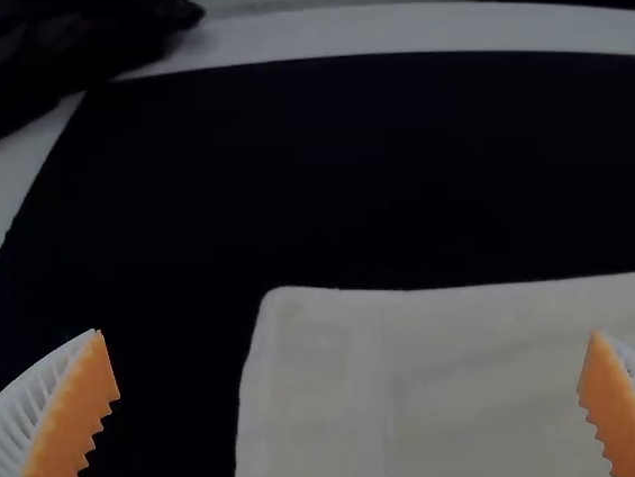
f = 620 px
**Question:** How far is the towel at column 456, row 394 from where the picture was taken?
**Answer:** Somewhere near 34.9 cm.

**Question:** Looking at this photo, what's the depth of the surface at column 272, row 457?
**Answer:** It's roughly 32.6 cm from the lens.

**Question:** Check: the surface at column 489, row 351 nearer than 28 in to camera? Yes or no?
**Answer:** yes

